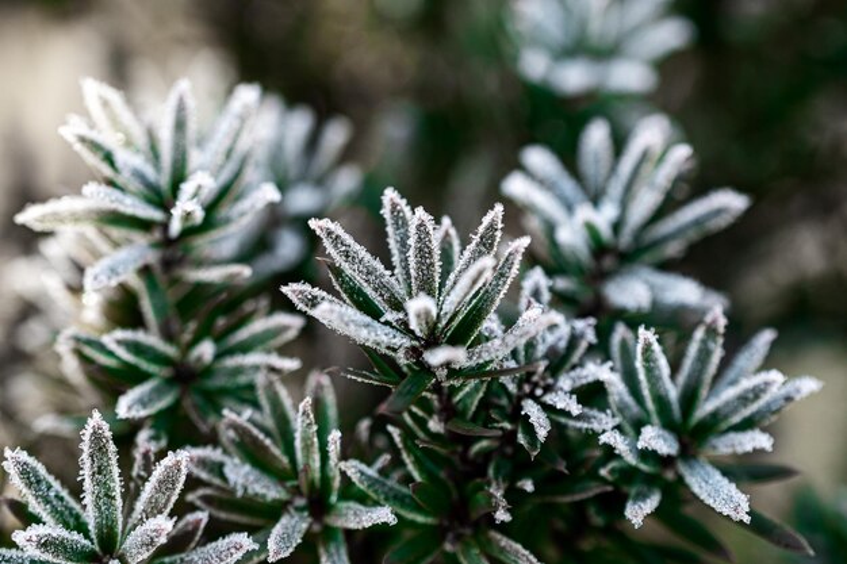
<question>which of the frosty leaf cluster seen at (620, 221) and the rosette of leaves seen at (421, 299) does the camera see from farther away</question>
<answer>Farther: the frosty leaf cluster</answer>
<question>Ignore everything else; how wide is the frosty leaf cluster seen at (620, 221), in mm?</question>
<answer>53 mm</answer>
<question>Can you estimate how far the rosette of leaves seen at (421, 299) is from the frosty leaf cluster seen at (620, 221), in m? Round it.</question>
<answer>Looks like 0.08 m.</answer>
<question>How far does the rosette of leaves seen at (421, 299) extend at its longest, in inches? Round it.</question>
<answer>Estimated 2 in.</answer>
